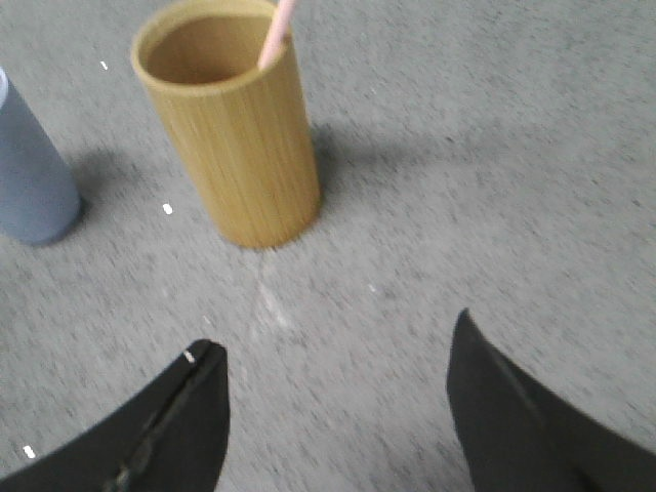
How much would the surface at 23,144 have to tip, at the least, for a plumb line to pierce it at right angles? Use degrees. Approximately 85°.
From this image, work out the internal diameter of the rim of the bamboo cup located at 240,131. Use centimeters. Approximately 7.5 cm.
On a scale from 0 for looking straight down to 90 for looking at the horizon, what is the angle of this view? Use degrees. Approximately 34°.
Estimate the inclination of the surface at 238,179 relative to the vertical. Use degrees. Approximately 0°.
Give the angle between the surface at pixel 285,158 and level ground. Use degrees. Approximately 89°.
